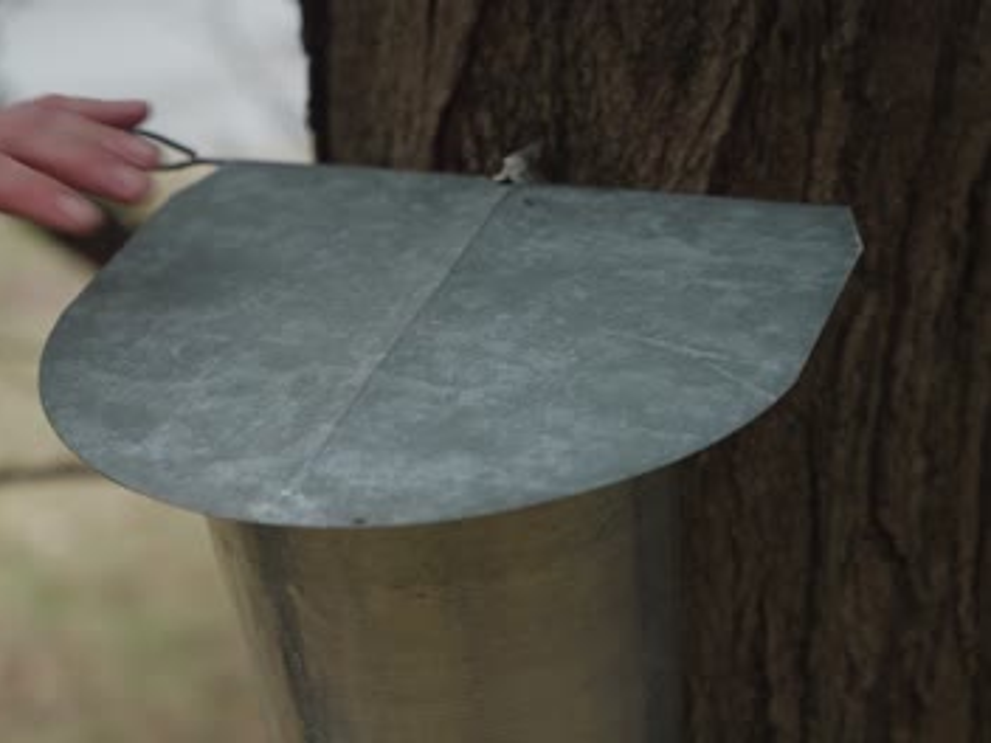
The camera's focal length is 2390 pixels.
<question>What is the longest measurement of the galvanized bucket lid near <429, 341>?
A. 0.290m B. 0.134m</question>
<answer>A</answer>
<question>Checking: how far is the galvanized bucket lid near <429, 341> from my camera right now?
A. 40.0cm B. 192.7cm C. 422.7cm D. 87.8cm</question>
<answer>D</answer>
